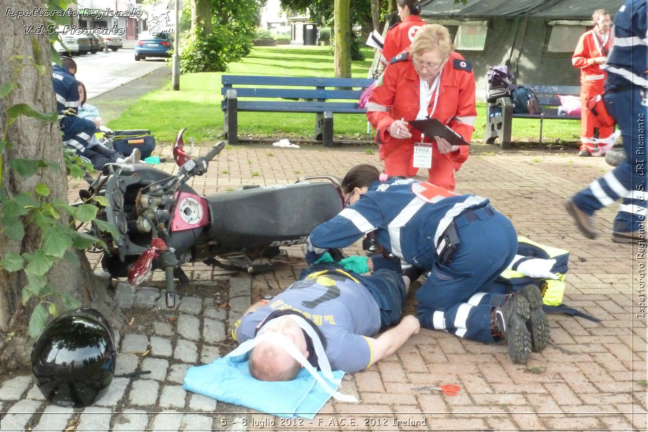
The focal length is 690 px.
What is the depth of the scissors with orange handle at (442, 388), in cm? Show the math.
Edges: (412, 388), (458, 392)
Real size ~ 24.1 cm
Size in the image = sqrt((458 - 412)**2 + (392 - 388)**2) = 46 px
Depth = focal length * real size / size in the image = 690 * 24.1 / 46 = 361.5 cm
